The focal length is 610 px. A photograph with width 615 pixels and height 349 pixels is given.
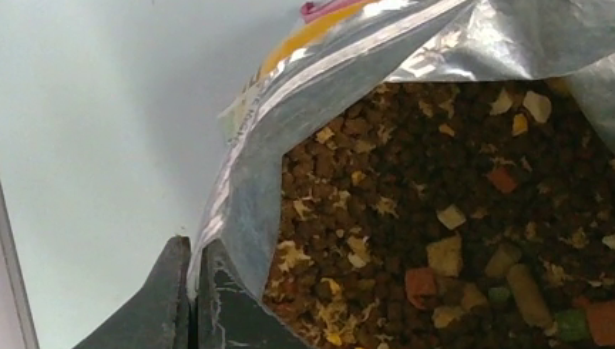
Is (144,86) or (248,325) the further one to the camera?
(144,86)

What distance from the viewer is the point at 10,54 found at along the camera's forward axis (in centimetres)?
45.9

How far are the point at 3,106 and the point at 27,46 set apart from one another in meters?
0.05

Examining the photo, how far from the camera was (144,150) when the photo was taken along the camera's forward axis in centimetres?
43.9

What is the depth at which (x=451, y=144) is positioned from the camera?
298 mm

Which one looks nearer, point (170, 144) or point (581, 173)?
point (581, 173)

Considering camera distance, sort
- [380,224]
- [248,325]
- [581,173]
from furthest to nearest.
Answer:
[380,224], [581,173], [248,325]

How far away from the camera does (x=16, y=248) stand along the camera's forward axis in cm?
46.0

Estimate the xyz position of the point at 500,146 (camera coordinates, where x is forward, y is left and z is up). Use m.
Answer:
(0.292, -0.084, 0.013)

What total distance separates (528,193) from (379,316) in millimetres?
88

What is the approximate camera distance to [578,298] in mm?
288

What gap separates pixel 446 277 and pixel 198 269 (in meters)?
0.21

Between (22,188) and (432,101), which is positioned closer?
(432,101)

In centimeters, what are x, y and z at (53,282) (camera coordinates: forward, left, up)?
(45.3, 19.8, -8.5)

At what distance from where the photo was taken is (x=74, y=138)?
449 millimetres

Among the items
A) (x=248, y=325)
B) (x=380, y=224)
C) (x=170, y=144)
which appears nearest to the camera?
(x=248, y=325)

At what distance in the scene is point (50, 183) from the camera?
453 millimetres

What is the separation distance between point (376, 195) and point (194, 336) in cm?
22.7

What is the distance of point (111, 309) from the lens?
44.4 centimetres

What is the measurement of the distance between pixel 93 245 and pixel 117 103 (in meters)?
0.11

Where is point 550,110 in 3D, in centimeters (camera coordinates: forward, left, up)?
(28.1, -10.1, 2.7)

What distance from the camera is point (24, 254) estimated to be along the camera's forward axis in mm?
457

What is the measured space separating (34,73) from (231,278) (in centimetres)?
41.1
